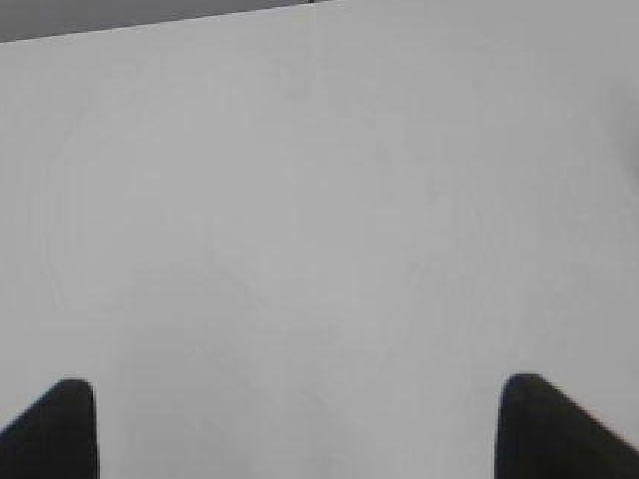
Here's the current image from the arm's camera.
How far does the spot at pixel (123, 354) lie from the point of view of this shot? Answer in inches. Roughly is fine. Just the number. 17
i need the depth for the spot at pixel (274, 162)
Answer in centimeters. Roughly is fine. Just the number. 56
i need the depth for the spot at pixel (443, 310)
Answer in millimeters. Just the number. 455
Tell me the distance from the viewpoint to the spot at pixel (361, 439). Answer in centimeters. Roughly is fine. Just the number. 40
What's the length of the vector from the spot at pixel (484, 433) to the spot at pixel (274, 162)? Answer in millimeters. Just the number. 256
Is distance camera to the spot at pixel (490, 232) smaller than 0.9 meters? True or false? True.
